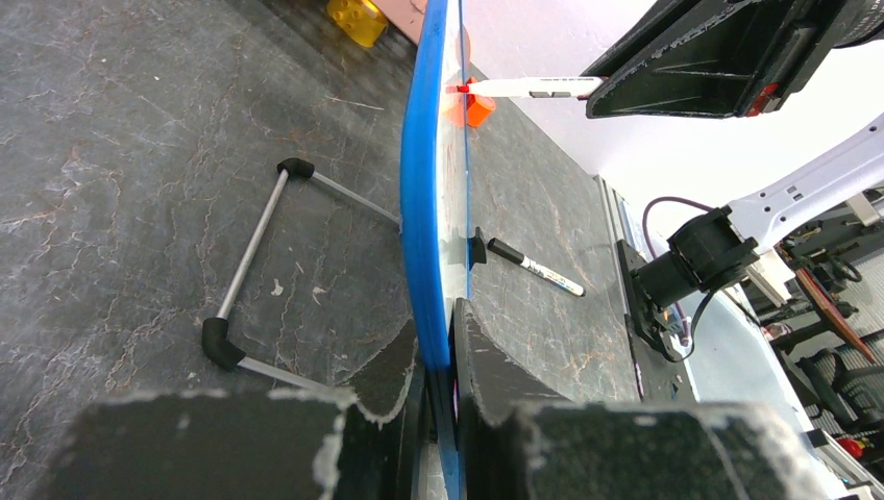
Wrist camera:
the marker at (498, 247) side relative to gripper (left/right) ... right
end effector to the marker at (498, 247) axial (millimeters) ... 194
